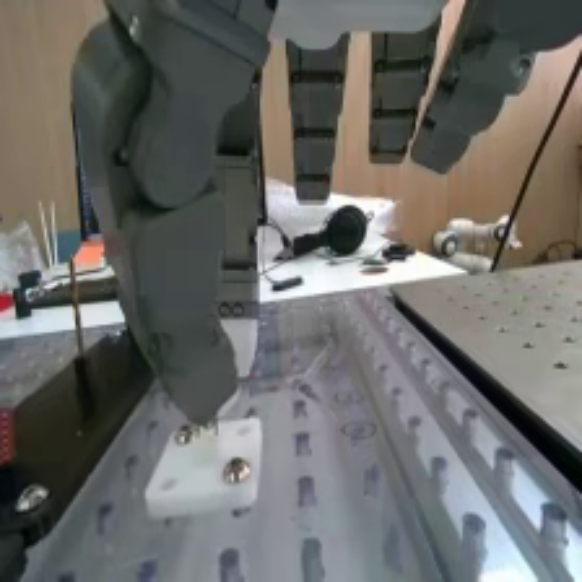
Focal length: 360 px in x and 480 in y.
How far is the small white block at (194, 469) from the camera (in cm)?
13.5
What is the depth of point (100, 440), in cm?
15.9
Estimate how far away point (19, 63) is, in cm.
249.5
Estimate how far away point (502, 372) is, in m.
0.189
